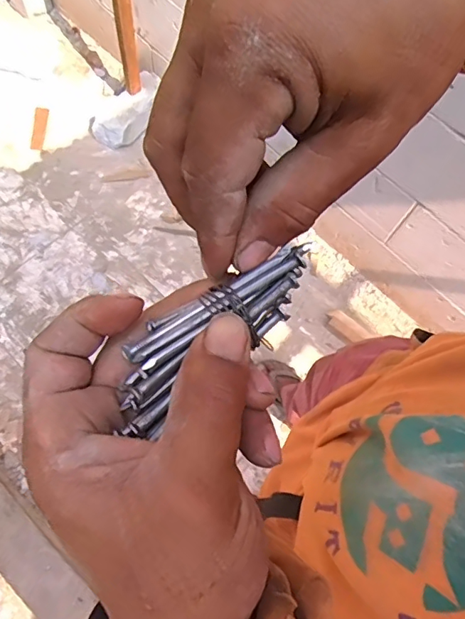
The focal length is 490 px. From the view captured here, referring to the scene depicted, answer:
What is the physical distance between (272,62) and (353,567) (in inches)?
10.54

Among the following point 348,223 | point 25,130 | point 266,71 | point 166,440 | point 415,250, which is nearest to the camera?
point 266,71

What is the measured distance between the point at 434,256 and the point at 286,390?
19.39 inches

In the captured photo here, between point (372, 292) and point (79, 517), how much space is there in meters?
1.422

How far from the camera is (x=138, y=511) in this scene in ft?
0.454

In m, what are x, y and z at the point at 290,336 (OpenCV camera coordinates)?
(0.167, 0.077, 1.406)

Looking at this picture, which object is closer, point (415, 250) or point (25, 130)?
point (415, 250)

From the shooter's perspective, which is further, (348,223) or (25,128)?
(25,128)

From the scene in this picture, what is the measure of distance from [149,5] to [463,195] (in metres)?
1.018

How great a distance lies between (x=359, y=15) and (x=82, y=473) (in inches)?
5.79

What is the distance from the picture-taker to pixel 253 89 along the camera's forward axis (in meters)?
0.125

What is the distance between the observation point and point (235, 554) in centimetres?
13.9

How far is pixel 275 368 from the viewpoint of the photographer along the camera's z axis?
52.06 inches

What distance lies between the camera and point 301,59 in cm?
12.1

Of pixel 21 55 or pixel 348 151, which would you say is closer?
pixel 348 151

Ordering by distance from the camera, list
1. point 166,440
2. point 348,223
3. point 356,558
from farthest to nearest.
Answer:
1. point 348,223
2. point 356,558
3. point 166,440

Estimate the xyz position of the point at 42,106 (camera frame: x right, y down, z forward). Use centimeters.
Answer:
(-65.3, -70.0, 167.4)

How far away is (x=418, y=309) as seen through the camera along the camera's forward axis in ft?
4.593

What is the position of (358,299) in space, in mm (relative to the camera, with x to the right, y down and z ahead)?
(377, -31, 1455)

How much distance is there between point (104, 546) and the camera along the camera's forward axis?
13.9 centimetres

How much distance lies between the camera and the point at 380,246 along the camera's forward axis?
1.323 metres

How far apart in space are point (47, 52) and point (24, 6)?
0.237 m

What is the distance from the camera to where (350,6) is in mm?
123
